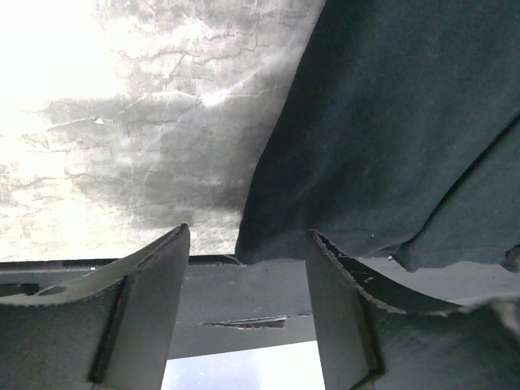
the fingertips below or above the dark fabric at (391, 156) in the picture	below
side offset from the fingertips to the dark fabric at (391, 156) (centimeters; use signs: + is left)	-6.9
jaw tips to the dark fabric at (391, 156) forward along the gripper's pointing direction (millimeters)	31
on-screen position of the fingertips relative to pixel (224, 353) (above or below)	above
